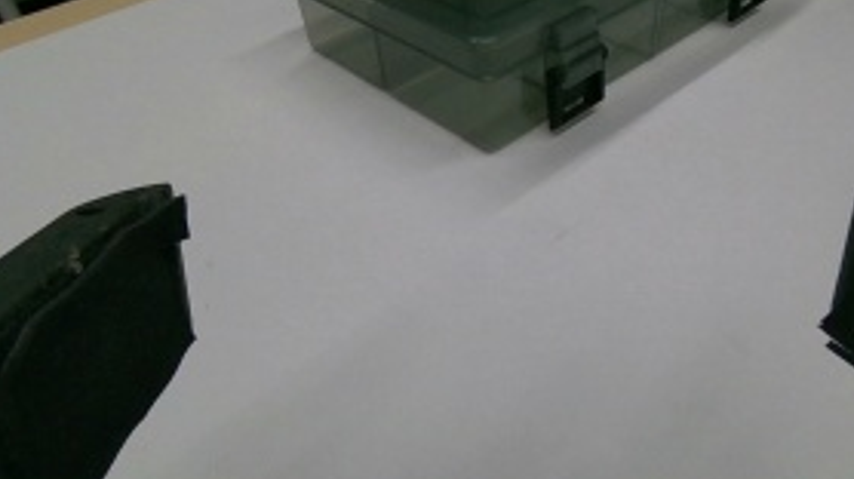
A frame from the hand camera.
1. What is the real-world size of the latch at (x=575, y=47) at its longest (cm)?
4.1 centimetres
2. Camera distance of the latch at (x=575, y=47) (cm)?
23.8 centimetres
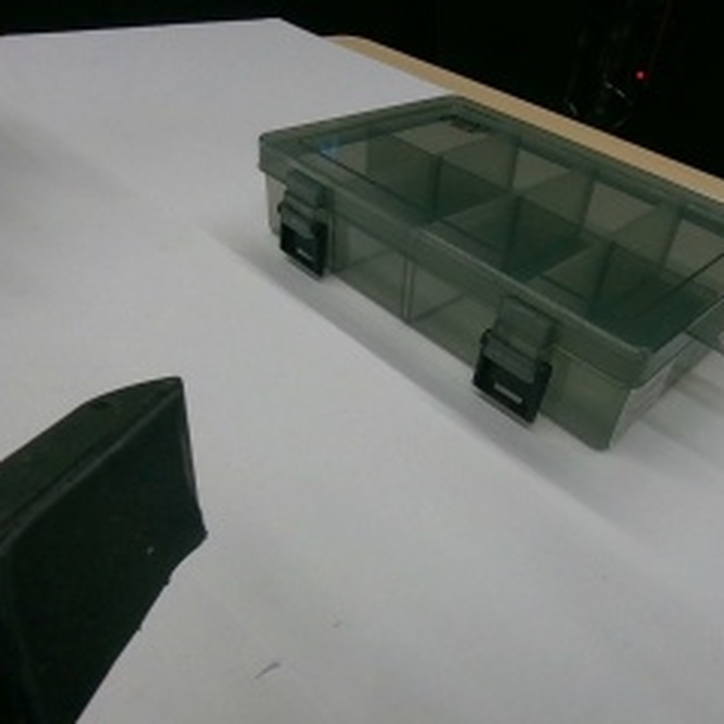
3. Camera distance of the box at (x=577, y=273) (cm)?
25.3 centimetres
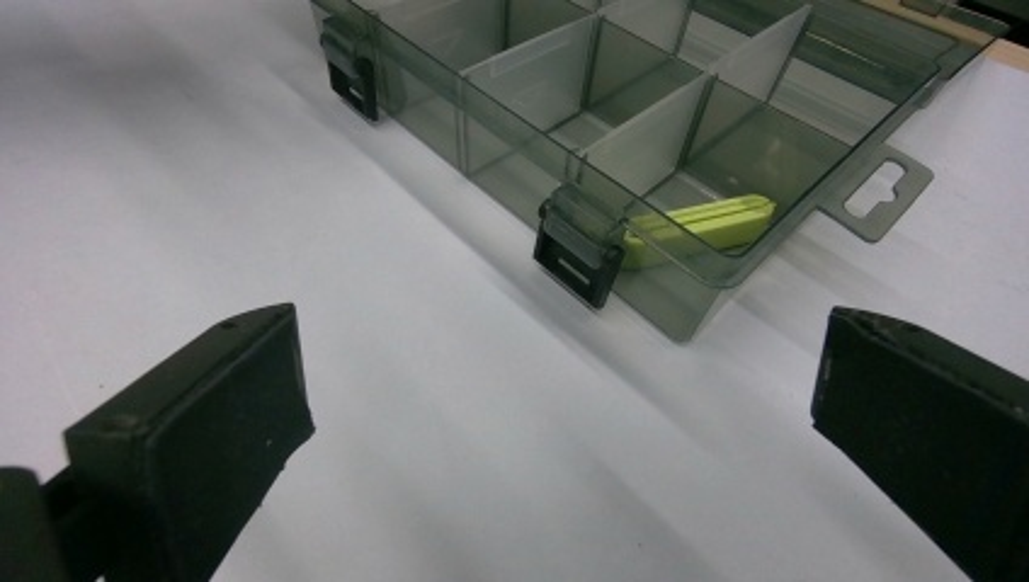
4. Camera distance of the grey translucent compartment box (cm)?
16.5 centimetres
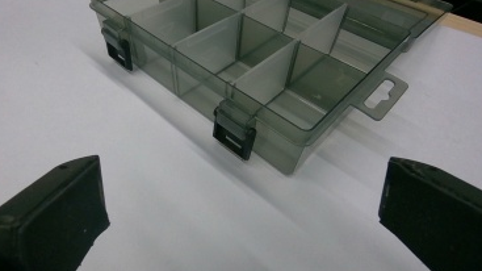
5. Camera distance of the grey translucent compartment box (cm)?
17.1 centimetres
